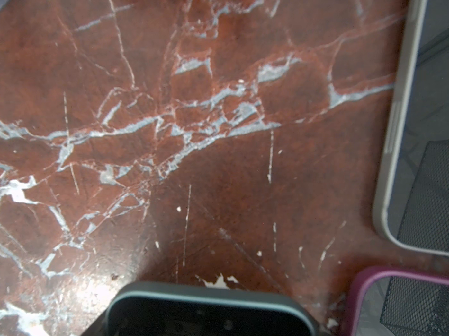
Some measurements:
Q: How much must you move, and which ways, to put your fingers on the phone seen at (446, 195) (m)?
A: Right: 0.093 m, then up: 0.050 m, then forward: 0.010 m.
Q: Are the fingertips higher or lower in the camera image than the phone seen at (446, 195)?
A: Lower.
